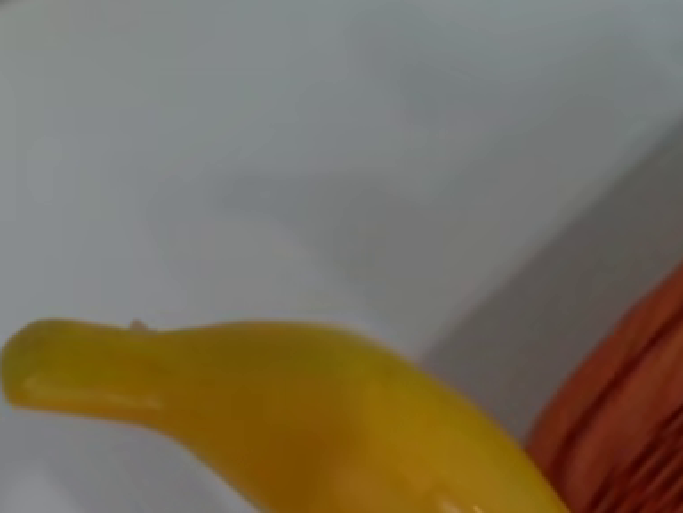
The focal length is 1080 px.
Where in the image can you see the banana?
[415,504]

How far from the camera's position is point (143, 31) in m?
0.432

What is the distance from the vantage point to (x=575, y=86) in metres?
0.463

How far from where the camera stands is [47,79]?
0.413m

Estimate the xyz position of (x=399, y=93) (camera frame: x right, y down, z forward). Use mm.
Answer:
(23, -66, 444)

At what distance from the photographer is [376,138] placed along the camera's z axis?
1.419 ft

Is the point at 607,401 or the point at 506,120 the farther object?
the point at 506,120

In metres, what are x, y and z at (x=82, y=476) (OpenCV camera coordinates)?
(-0.086, 0.073, 0.353)

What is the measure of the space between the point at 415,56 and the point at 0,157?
0.565ft

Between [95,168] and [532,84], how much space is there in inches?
7.22

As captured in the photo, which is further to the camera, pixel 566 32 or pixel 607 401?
pixel 566 32

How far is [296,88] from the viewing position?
1.427 feet

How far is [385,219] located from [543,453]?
0.149 meters

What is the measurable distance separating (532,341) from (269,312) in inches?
3.89

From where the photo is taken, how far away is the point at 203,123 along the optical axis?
41.9 centimetres

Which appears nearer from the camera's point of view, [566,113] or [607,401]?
[607,401]

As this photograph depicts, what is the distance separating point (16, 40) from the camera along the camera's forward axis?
418 mm

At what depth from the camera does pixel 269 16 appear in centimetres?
44.8
